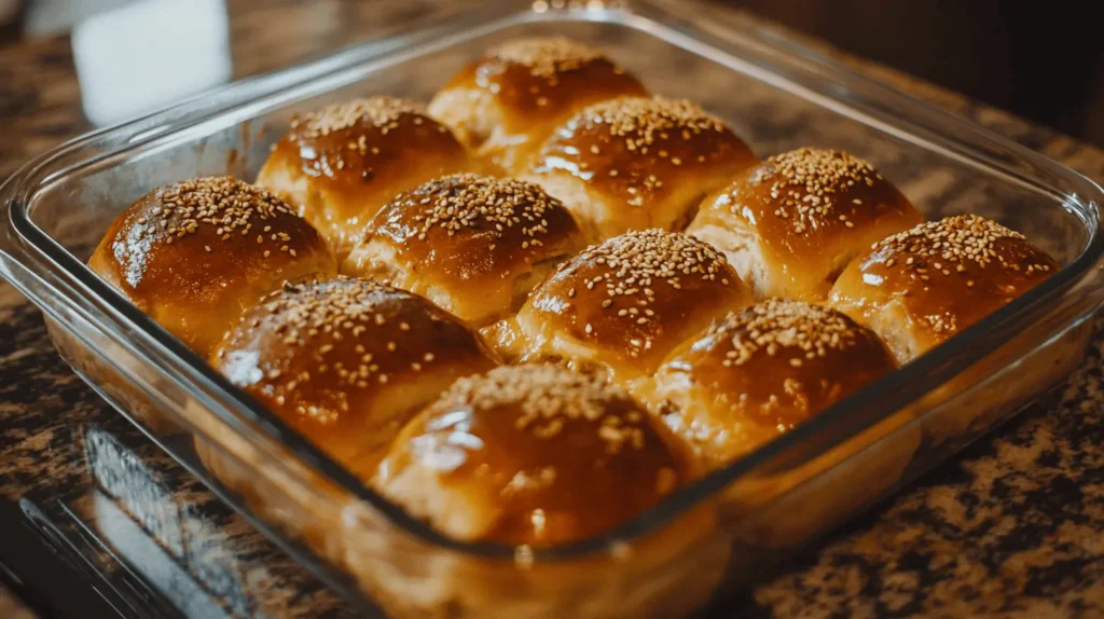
- the baked dinner roll located at <533, 459> measured length: 7.0 cm
- the baked dinner roll located at <533, 459> depth estimate: 40.5 cm
